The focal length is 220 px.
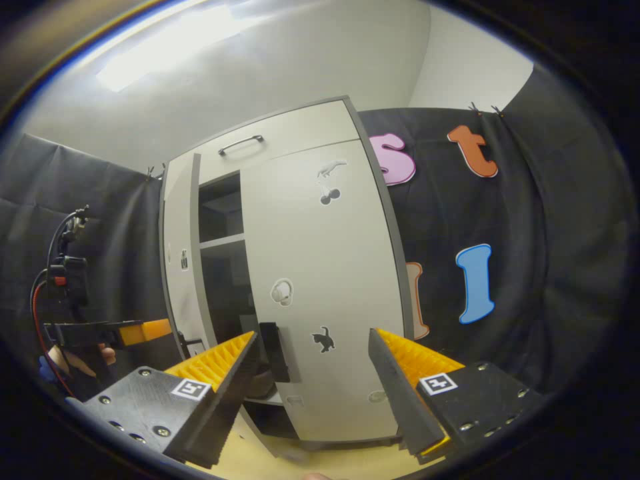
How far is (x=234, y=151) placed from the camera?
427 millimetres

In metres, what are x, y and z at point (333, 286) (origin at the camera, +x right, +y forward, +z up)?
(0.023, 0.338, -0.085)

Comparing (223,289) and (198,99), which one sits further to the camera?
(198,99)

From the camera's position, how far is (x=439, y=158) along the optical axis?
629 mm

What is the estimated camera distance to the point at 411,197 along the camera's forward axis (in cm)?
65.1

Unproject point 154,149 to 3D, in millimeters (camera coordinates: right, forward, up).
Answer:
(-1412, 1279, 912)

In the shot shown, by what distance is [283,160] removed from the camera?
0.395 meters

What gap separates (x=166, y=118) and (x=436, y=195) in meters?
1.900

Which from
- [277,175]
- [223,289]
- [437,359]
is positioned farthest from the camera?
[223,289]

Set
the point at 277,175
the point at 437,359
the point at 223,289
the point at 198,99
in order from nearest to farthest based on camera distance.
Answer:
1. the point at 437,359
2. the point at 277,175
3. the point at 223,289
4. the point at 198,99

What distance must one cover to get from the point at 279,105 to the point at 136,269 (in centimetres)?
173.6

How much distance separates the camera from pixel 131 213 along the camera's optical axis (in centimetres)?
62.8

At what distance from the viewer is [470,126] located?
60.1cm

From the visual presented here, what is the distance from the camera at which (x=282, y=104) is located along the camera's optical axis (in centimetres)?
147.9

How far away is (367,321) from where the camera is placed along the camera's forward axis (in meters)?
0.318

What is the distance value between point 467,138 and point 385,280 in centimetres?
75.9

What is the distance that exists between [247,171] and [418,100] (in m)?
1.962

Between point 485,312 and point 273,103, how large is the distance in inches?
81.36

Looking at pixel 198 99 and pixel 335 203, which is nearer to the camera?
pixel 335 203

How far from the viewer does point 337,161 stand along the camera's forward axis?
37.0 centimetres

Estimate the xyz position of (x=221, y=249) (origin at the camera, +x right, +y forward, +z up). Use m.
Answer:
(-0.246, 0.497, -0.027)

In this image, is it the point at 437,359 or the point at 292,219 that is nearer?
the point at 437,359

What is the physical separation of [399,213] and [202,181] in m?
0.581
